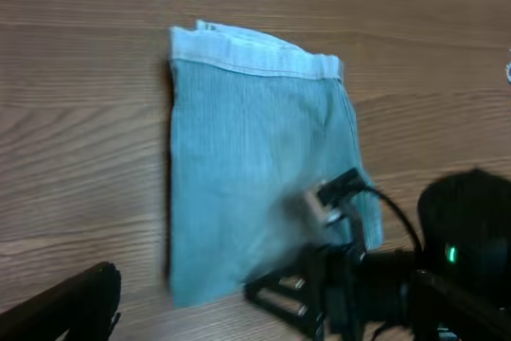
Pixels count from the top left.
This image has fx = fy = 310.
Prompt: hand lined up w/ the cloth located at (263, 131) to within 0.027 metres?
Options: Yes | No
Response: No

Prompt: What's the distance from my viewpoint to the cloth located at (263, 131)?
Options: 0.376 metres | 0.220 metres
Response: 0.376 metres

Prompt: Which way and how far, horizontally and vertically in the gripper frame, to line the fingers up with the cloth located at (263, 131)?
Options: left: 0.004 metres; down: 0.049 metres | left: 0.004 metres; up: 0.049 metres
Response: left: 0.004 metres; down: 0.049 metres

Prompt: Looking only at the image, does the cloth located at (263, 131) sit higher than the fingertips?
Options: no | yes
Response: yes

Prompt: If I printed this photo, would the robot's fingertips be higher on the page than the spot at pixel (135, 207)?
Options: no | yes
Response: no

